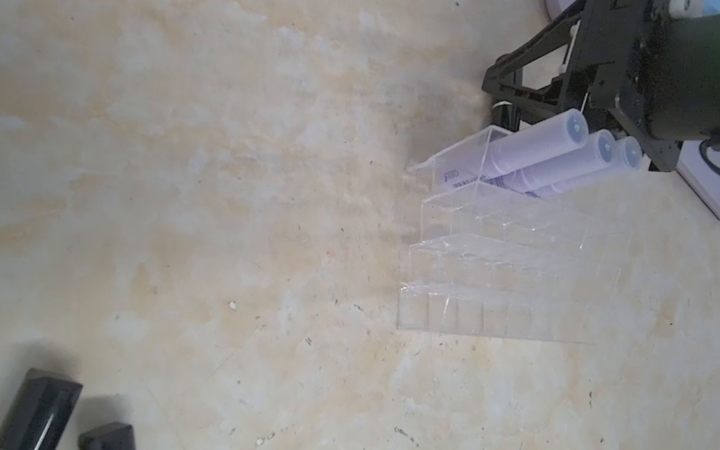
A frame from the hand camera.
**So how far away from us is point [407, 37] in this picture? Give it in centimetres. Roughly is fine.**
30

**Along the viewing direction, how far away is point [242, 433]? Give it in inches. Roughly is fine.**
8

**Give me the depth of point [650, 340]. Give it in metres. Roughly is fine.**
0.42

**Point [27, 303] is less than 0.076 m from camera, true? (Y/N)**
N

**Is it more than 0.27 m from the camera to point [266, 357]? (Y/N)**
N

